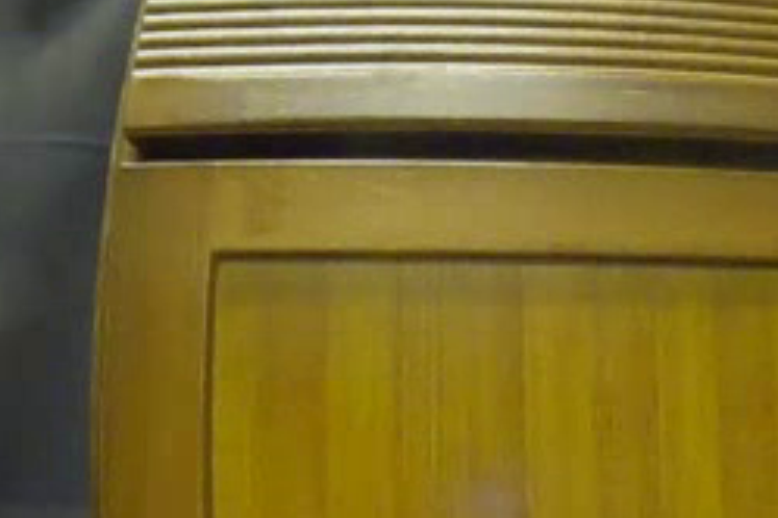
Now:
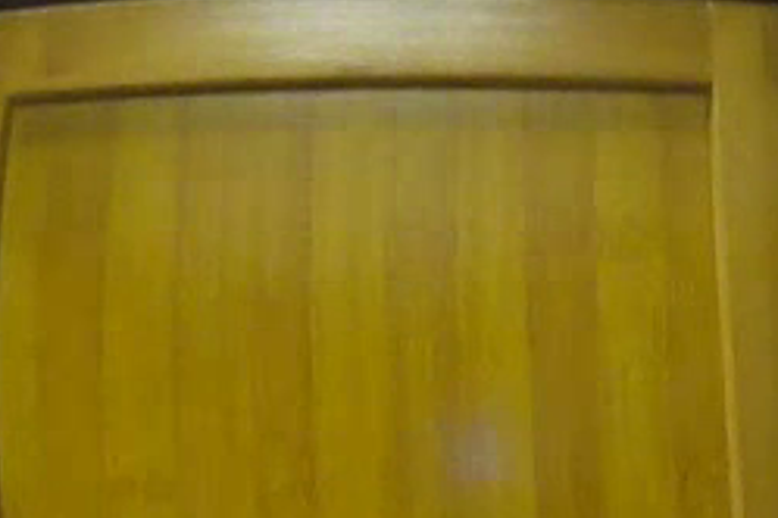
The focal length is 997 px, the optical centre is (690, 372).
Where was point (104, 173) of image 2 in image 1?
[319, 335]
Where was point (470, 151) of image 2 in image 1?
[668, 325]
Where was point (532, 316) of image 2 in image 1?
[724, 477]
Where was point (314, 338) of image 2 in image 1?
[529, 498]
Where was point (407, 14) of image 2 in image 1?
[605, 189]
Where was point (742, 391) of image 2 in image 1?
out of view
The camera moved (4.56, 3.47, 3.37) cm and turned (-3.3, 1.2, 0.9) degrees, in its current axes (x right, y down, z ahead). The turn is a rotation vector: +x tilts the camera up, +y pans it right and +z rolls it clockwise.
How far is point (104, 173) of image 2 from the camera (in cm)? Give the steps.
Match in image 1: (319, 335)
Lens distortion: too large to triangulate
Depth by eye: about 22.5 cm
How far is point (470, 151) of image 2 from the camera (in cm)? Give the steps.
Match in image 1: (668, 325)
Lens distortion: too large to triangulate
Depth by eye: about 25.5 cm
